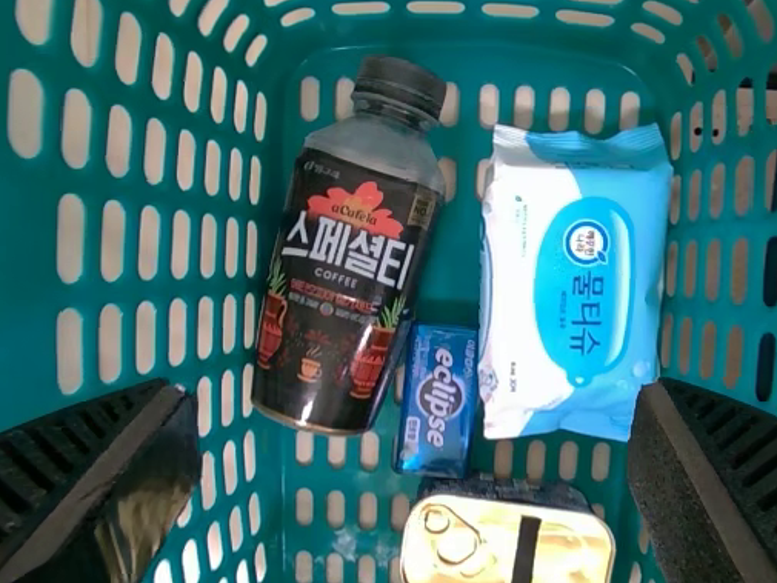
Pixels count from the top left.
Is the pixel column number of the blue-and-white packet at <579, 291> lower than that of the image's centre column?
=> no
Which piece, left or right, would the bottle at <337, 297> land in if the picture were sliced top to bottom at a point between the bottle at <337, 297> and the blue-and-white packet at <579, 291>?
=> left
